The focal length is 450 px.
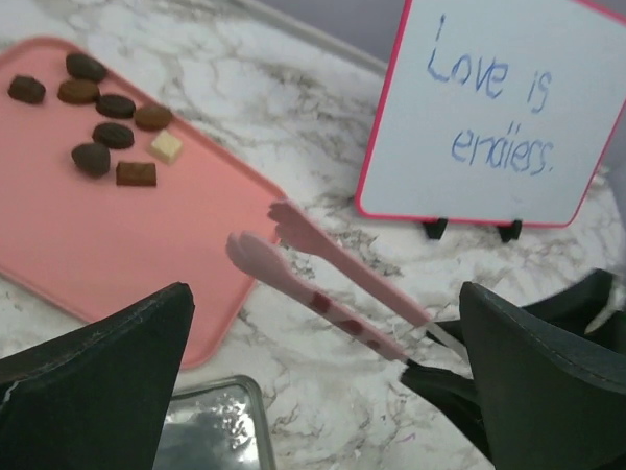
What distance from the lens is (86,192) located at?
421 millimetres

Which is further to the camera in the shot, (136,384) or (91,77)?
(91,77)

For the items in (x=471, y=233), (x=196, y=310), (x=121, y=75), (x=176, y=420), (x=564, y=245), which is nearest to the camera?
(x=176, y=420)

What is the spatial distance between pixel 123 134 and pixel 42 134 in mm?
67

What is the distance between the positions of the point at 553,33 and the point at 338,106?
0.923 feet

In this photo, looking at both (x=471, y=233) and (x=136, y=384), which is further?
(x=471, y=233)

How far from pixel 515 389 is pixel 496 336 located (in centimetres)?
1.6

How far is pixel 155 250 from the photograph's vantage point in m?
0.427

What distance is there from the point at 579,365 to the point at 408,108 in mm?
448

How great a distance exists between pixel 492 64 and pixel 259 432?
0.464m

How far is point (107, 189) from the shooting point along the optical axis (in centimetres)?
43.0

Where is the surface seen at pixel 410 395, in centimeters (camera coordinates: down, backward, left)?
(17.4, -48.4, -10.7)

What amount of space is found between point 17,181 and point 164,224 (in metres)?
0.122

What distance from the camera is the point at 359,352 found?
479mm

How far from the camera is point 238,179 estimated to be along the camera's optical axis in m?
0.498

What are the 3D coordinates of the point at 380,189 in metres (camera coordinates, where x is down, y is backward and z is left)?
(-0.053, -0.522, -0.079)

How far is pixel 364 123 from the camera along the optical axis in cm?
63.0

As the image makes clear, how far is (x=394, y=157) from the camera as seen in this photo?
0.511m

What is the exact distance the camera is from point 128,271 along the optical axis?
0.410m

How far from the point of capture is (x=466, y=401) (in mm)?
248

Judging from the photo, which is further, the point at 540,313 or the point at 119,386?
the point at 540,313

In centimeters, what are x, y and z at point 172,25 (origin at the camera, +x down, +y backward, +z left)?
(-24.9, -54.9, 16.6)

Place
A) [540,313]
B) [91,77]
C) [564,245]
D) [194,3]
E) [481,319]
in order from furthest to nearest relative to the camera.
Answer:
[564,245], [194,3], [91,77], [540,313], [481,319]
